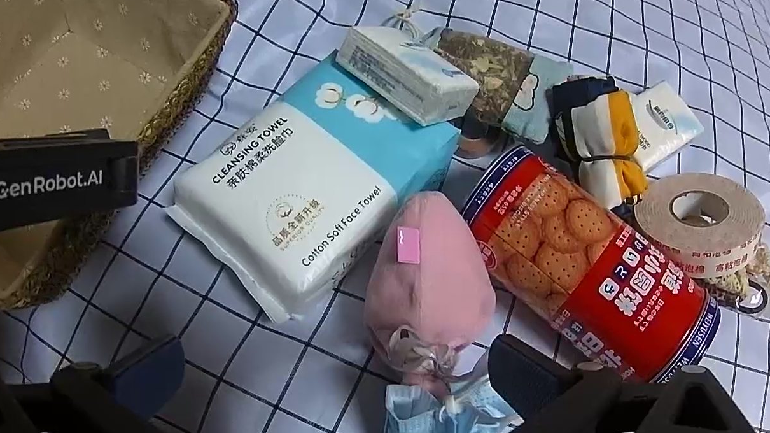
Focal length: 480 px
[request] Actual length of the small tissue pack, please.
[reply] 8.4 centimeters.
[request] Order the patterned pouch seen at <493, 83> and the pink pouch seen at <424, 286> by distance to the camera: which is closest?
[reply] The pink pouch.
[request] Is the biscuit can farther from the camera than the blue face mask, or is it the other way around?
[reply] The biscuit can.
